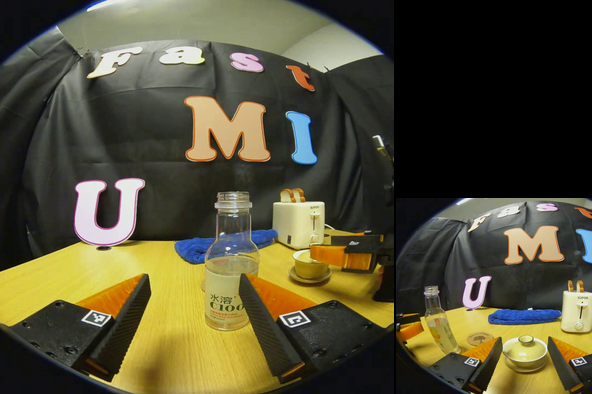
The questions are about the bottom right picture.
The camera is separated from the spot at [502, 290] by 27.4 inches.
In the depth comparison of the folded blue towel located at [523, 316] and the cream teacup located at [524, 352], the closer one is the cream teacup.
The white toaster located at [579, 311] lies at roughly 8.0 inches from the camera.
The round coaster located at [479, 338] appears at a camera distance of 11.6 inches.
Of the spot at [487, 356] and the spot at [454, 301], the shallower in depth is the spot at [487, 356].
